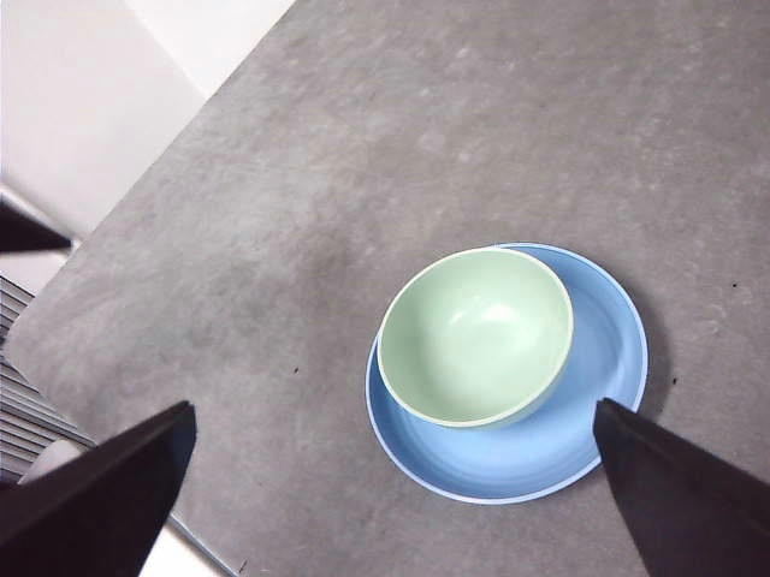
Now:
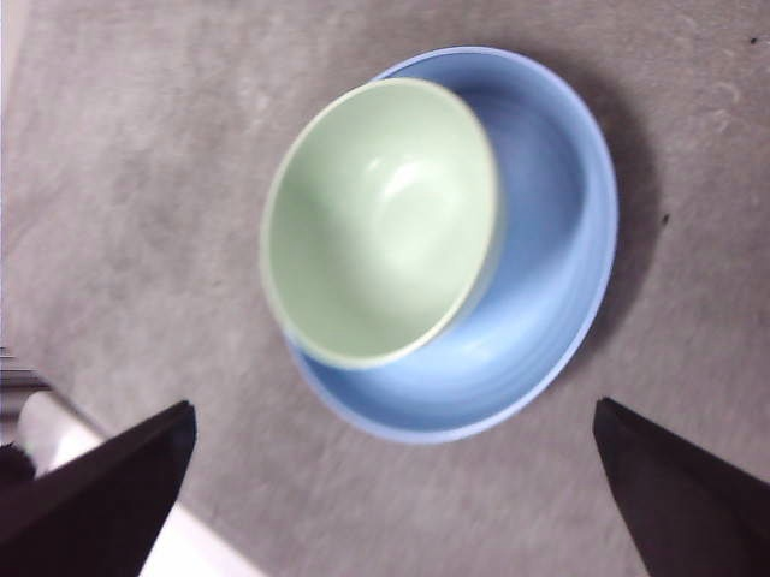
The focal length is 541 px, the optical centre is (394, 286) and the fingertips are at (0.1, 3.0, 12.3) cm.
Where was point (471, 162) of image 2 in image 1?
[547, 316]
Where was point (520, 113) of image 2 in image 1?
[577, 295]
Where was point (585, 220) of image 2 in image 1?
[620, 368]
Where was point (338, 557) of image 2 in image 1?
out of view
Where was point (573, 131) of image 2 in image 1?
[615, 310]
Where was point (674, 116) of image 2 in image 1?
[682, 318]
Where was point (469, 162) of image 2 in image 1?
[546, 316]
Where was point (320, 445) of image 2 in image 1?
[368, 514]
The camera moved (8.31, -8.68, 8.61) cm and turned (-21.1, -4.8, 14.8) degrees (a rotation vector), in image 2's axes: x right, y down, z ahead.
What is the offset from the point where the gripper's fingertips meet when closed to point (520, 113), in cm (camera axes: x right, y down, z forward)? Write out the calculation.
Match in image 1: (577, 295)
Lens distortion: small
With the camera's turn undone = (577, 295) rotated by (21.1, 4.8, -14.8) degrees = (615, 25)
Disparity in x = 615 - 520 = 95 px
Pixels from centre = 615 - 394 = 221 px
Depth = (focal length * move right - pixels from centre * move ahead) / disparity = (541 * 8.31 - 221 * 8.61) / 95 = (4495.71 - 1902.81) / 95 = 2592.9 / 95 = 27.3 cm
Right of the camera = (x - centre x) * depth / focal length = (520 - 394) * 27.3 / 541 = 6.4 cm
Down from the camera = (y - centre y) * depth / focal length = (113 - 286) * 27.3 / 541 = -8.7 cm
Offset = (right, down, depth) - fingertips = (6.4, -8.7, 27.3) - (0.1, 3.0, 12.3) = (6.3, -11.7, 15.0) cm
Between the fingers? no
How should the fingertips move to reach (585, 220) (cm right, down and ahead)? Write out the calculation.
Match in image 1: (620, 368)
Lens distortion: small
With the camera's turn undone = (620, 368) rotated by (21.1, 4.8, -14.8) degrees = (672, 95)
Disparity in y = 95 - 220 = -125 px
Pixels from centre = 95 - 286 = -191 px
Depth = (focal length * move down - pixels from centre * move ahead) / disparity = (541 * (-8.68) - (-191) * 8.61) / (-125) = (-4695.88 - (-1644.51)) / (-125) = -3051.37 / (-125) = 24.4 cm
Right of the camera = (x - centre x) * depth / focal length = (585 - 394) * 24.4 / 541 = 8.6 cm
Down from the camera = (y - centre y) * depth / focal length = (220 - 286) * 24.4 / 541 = -3.0 cm
Offset = (right, down, depth) - fingertips = (8.6, -3.0, 24.4) - (0.1, 3.0, 12.3) = (8.5, -6.0, 12.1) cm
Between the fingers? no
